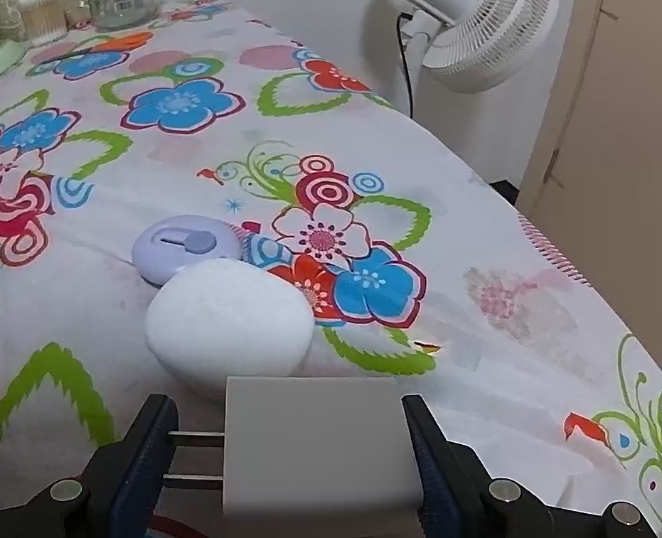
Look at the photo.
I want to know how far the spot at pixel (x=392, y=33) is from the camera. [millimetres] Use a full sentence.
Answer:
The spot at pixel (x=392, y=33) lies at roughly 743 millimetres from the camera.
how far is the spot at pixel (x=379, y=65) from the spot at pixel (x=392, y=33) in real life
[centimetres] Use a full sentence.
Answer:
Taking depth into account, the spot at pixel (x=392, y=33) and the spot at pixel (x=379, y=65) are 7.1 centimetres apart.
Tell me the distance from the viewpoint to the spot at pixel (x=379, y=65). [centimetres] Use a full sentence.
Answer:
From the lens, the spot at pixel (x=379, y=65) is about 78.3 centimetres away.
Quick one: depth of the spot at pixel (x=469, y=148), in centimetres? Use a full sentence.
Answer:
Looking through the camera, the spot at pixel (x=469, y=148) is about 108.8 centimetres away.
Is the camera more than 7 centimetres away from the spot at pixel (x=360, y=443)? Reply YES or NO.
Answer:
YES.
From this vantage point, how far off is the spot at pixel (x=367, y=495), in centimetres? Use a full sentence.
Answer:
From the viewpoint of this photo, the spot at pixel (x=367, y=495) is 8.5 centimetres away.
